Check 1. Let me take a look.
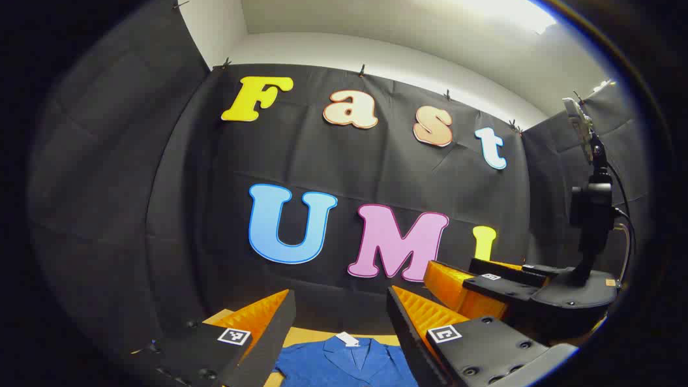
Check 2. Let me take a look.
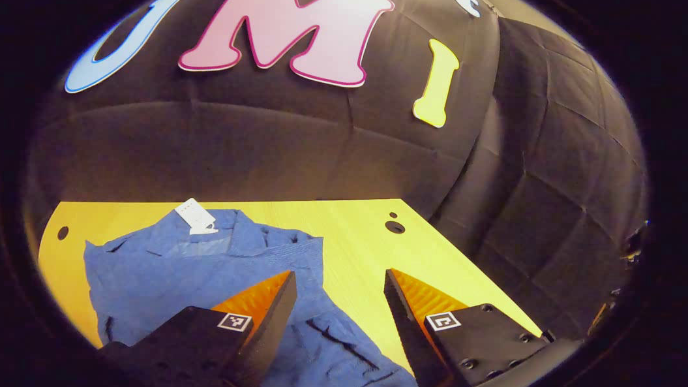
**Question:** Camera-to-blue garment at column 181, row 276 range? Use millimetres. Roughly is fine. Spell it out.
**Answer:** Two hundred twenty-nine millimetres

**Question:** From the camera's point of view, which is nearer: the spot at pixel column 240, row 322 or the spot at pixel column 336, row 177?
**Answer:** The spot at pixel column 240, row 322

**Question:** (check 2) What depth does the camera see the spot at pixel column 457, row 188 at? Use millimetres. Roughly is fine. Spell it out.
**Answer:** Seven hundred sixty-one millimetres

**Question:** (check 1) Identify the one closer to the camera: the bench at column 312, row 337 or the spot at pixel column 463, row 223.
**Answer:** The bench at column 312, row 337

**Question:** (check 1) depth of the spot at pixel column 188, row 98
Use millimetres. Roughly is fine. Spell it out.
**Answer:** Seven hundred sixty-nine millimetres

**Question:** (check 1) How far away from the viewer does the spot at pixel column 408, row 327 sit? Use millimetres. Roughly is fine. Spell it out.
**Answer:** Eighty-four millimetres

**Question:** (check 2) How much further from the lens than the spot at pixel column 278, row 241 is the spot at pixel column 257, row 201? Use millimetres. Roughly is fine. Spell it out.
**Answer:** One hundred sixteen millimetres

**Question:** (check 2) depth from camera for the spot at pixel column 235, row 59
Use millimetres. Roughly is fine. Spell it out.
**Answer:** Two hundred fifty-nine millimetres

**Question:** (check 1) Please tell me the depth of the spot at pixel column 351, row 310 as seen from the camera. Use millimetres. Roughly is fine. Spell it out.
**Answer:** Six hundred seventy-six millimetres

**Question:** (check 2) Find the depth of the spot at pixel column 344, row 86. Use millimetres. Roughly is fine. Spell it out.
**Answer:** Three hundred eighty-seven millimetres

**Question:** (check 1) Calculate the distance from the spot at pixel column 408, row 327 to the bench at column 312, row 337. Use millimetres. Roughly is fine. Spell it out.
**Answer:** Seven hundred seventy-two millimetres

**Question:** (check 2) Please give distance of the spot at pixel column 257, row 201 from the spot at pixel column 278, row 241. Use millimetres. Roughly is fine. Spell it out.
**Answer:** One hundred sixty-eight millimetres

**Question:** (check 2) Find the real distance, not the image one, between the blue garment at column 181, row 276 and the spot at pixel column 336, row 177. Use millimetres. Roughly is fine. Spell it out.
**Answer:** Four hundred forty-one millimetres

